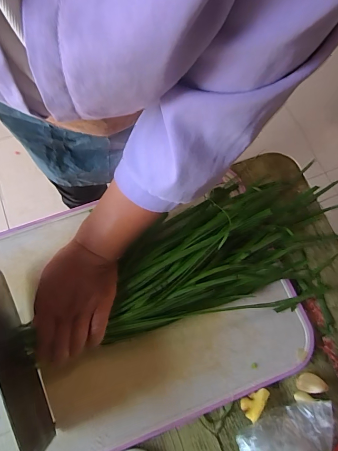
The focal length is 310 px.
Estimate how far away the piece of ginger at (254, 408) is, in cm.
33.4
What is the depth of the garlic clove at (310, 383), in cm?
34.4
